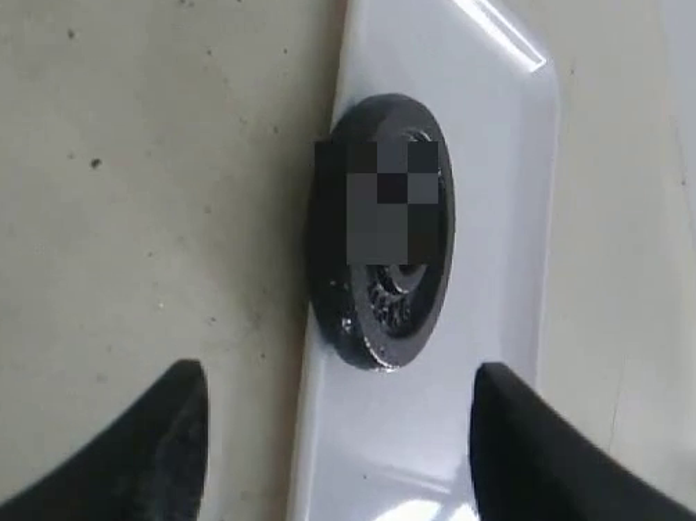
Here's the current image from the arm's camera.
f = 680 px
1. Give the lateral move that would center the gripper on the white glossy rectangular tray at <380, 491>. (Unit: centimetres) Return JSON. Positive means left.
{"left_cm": -1.2}
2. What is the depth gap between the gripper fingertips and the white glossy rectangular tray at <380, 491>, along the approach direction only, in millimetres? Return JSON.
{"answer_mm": 103}
